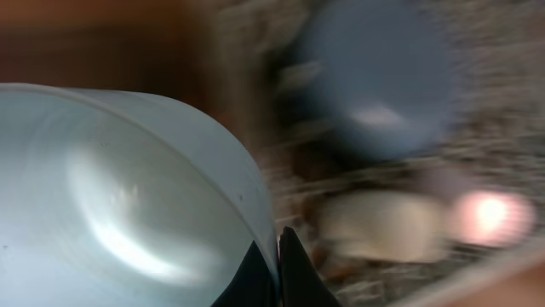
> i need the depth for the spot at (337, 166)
Estimated at 0.33 m.
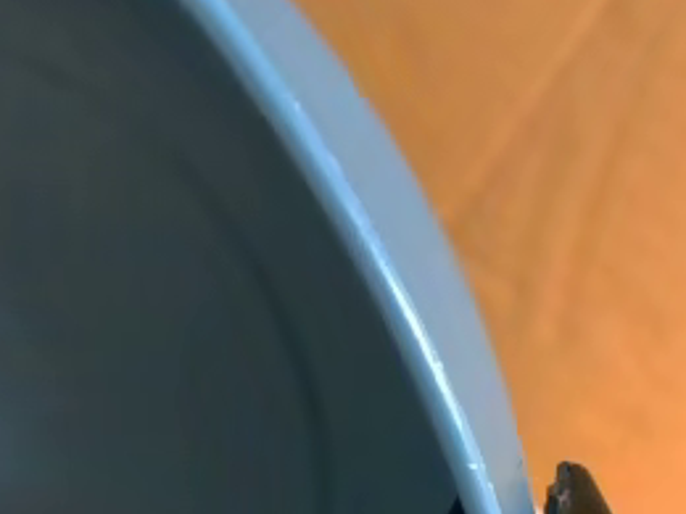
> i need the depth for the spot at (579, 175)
Estimated at 0.51 m.
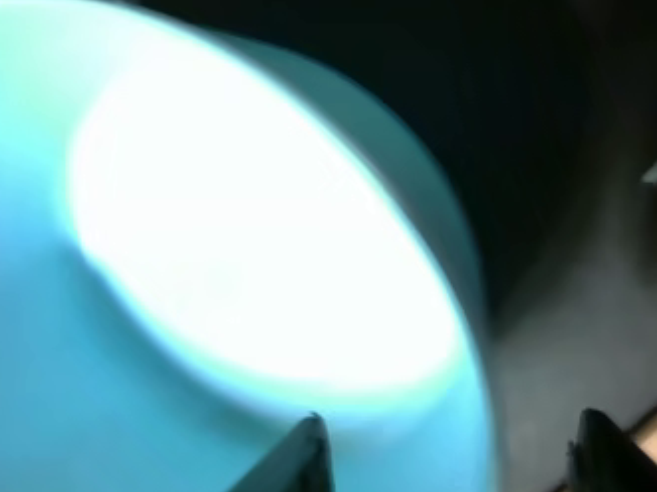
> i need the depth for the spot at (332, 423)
Estimated at 0.15 m.
